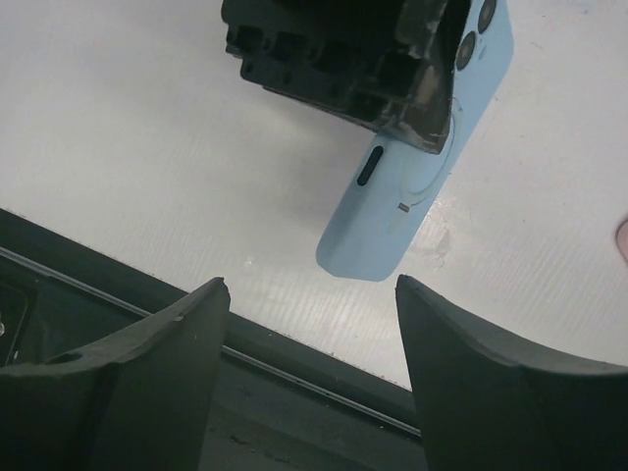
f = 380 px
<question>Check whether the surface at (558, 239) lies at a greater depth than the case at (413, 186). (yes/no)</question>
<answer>Yes.</answer>
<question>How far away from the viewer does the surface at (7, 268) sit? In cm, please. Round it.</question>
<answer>29 cm.</answer>
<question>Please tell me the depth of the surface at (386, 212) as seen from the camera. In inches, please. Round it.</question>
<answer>7 in.</answer>
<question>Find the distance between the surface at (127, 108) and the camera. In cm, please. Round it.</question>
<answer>27 cm.</answer>
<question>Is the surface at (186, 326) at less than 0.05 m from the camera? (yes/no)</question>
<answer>No.</answer>
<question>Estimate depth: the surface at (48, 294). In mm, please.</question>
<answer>293 mm.</answer>
